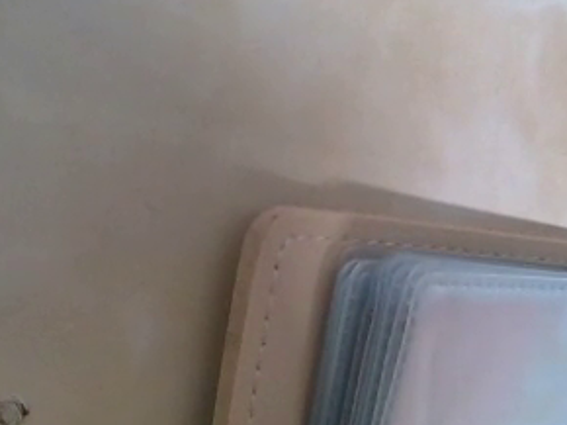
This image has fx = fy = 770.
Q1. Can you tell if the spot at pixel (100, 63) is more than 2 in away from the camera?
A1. yep

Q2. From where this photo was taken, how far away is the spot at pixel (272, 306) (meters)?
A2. Close to 0.089 m.

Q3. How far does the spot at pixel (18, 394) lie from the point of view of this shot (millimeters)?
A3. Close to 81 mm.

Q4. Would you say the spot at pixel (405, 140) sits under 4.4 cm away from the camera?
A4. nope

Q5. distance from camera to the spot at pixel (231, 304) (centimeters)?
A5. 9.1 cm or so.

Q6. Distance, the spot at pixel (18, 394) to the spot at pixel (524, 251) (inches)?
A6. Roughly 2.8 in in a straight line.

